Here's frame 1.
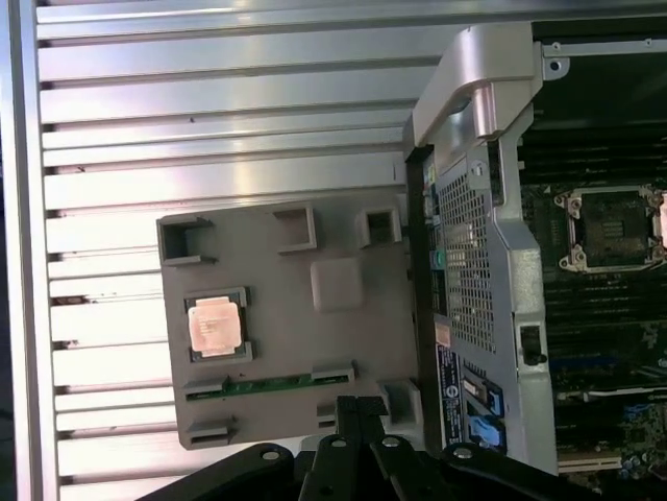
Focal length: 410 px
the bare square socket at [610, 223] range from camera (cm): 36.3
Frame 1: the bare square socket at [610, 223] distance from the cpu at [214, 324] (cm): 35.8
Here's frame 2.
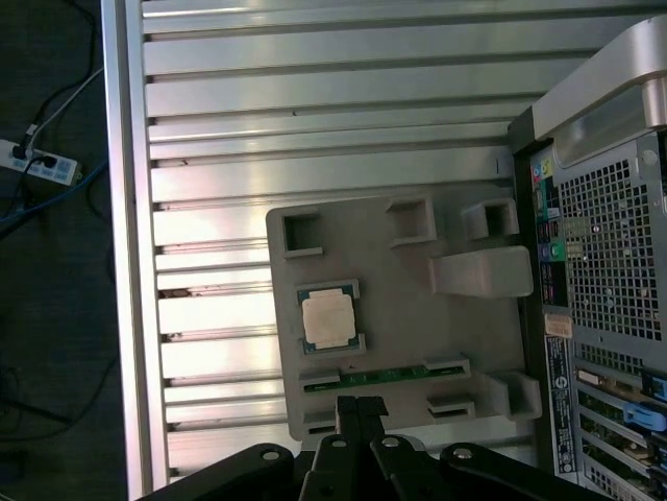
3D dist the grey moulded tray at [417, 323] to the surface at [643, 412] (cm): 17.0
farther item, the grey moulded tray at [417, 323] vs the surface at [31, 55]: surface at [31, 55]
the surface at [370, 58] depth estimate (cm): 38.5
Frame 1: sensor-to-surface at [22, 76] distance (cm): 37.6
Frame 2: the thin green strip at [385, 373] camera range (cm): 36.3
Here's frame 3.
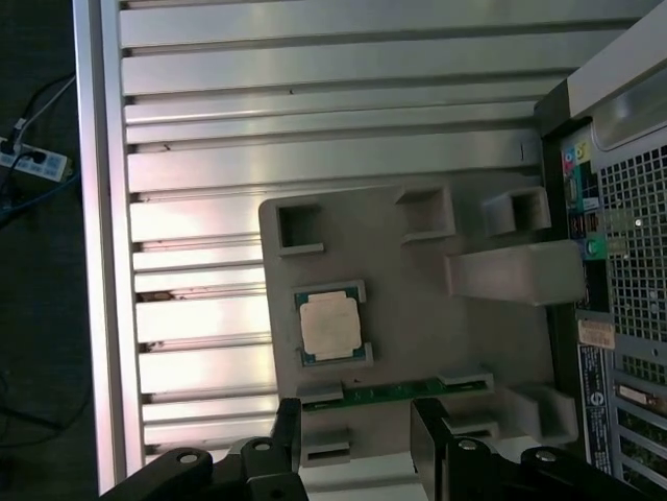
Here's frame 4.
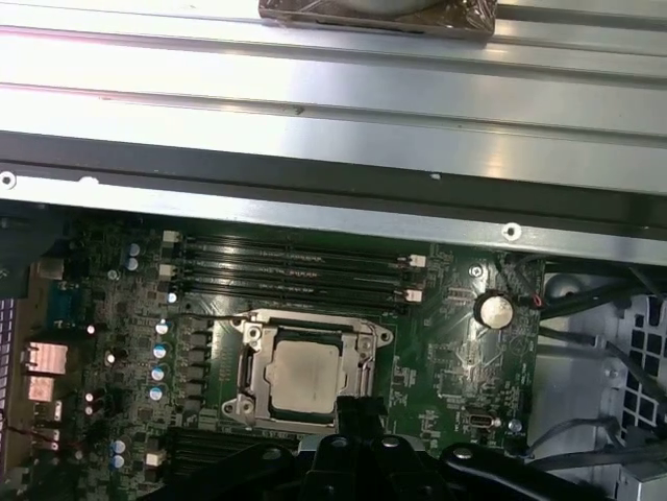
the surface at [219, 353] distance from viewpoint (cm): 26.5
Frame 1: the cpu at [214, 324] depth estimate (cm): 35.0
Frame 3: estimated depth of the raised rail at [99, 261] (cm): 32.3
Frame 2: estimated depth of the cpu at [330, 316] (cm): 35.2
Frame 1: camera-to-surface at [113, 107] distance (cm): 37.7
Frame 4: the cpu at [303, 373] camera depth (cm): 25.7
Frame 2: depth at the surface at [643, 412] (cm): 24.5
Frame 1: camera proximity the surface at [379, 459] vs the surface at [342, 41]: surface at [379, 459]
